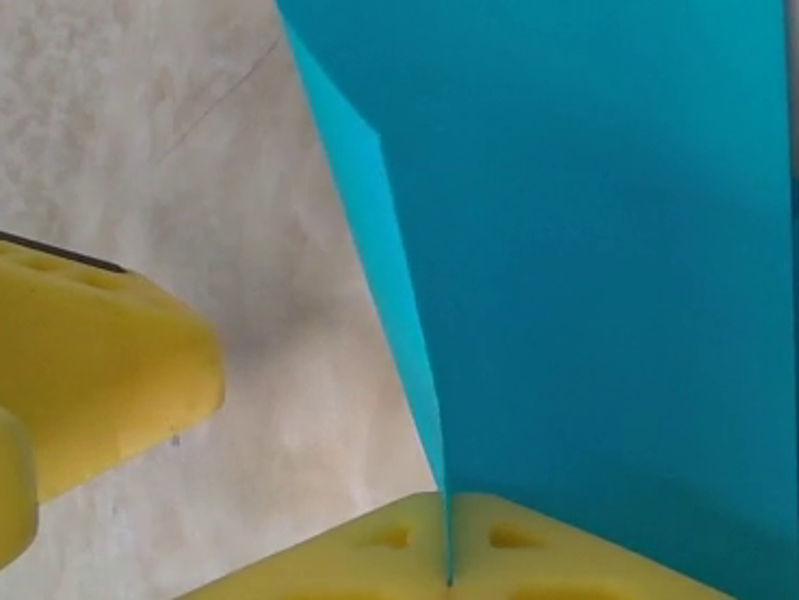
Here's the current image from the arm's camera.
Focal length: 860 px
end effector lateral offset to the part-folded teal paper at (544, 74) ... Right: 1.2 centimetres
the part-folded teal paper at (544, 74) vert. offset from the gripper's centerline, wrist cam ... Up: 3.9 centimetres
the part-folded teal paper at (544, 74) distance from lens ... 11.5 centimetres
